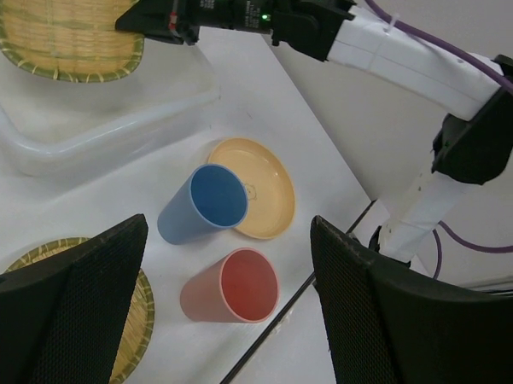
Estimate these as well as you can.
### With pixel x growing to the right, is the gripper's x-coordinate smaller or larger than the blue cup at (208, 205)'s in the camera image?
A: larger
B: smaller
A

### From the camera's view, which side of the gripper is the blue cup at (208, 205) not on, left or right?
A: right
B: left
A

